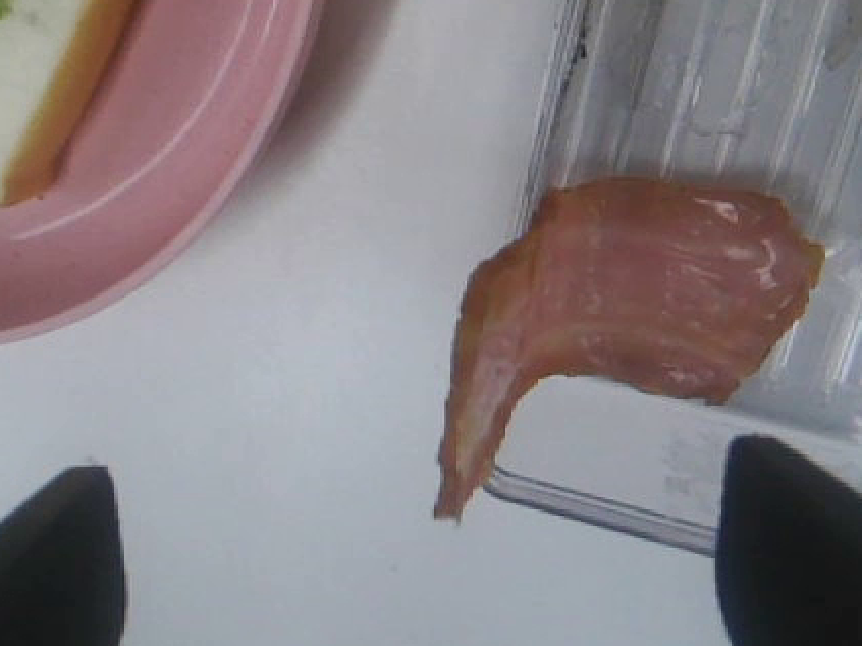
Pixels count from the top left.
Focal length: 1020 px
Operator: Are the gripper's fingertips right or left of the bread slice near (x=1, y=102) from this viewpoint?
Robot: right
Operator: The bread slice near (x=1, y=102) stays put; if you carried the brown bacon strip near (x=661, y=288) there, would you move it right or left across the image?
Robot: left
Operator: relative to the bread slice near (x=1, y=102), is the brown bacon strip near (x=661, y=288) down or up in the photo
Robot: down
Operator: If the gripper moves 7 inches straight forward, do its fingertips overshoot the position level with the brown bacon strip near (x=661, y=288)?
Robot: Yes
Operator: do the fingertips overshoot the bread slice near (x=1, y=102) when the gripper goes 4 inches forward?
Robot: No
